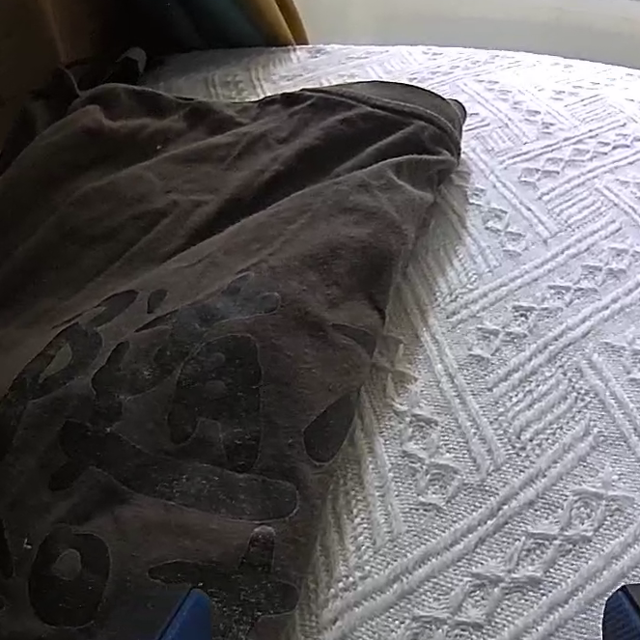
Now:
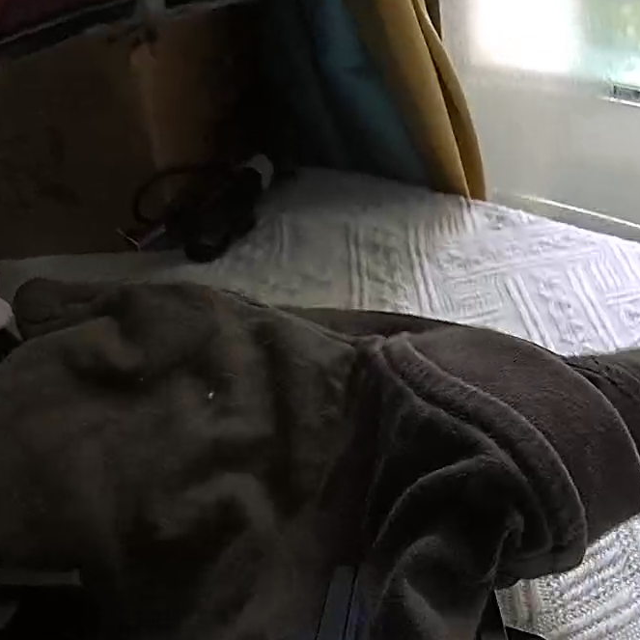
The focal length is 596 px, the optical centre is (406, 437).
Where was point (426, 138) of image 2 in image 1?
[255, 9]
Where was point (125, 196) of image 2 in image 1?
[41, 90]
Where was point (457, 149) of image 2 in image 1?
[283, 20]
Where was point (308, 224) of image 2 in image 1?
[179, 83]
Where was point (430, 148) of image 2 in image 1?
[264, 22]
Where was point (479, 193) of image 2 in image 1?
[303, 43]
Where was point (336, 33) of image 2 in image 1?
out of view
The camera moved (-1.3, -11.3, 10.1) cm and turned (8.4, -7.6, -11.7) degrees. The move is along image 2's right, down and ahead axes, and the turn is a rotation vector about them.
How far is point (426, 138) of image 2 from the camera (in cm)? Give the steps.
Same point in image 1: (255, 9)
Lens distortion: too large to triangulate
Depth ~ 31.7 cm
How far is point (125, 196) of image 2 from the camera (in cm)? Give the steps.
Same point in image 1: (41, 90)
Lens distortion: too large to triangulate
Depth ~ 28.4 cm
